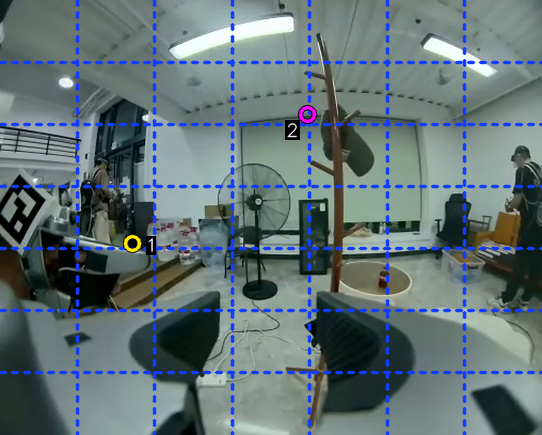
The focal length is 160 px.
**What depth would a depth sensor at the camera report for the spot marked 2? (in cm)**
approximately 260 centimetres

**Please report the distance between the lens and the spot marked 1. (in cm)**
approximately 231 centimetres

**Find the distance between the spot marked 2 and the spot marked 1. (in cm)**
approximately 392 centimetres

